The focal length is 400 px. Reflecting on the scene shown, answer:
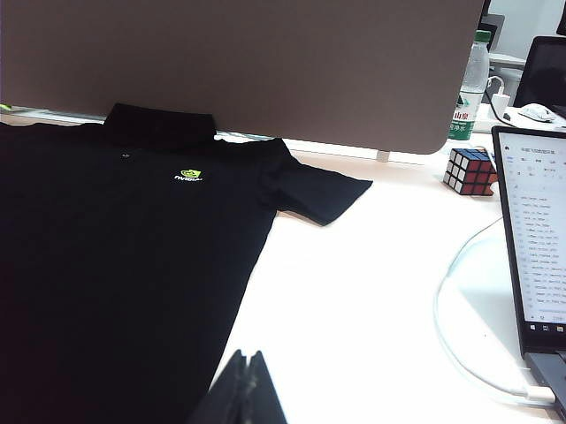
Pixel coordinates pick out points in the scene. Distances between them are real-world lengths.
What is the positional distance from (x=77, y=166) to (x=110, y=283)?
0.30 metres

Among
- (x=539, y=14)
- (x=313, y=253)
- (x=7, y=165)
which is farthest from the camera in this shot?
(x=539, y=14)

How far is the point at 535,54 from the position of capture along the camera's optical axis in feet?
6.65

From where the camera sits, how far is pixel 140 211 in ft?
1.59

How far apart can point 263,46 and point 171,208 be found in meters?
0.33

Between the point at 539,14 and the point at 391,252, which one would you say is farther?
the point at 539,14

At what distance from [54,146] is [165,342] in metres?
0.49

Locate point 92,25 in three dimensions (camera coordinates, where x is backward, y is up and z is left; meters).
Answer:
(-0.685, 0.315, 0.332)

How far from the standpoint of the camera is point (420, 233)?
50.5 centimetres

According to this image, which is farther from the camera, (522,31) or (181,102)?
(522,31)

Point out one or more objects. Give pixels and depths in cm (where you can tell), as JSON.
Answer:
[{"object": "water bottle", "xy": [469, 88]}, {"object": "white cable", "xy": [439, 311]}, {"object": "open laptop", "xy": [535, 248], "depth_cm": 35.3}]

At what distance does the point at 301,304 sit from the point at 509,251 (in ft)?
0.62

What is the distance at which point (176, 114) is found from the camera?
74.3 cm

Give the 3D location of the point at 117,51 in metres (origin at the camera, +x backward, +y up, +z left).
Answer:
(-0.702, 0.277, 0.297)

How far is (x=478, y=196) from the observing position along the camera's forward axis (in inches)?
24.72

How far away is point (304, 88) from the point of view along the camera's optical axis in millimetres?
691

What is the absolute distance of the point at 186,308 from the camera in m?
0.34

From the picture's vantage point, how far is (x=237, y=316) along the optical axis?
1.123ft
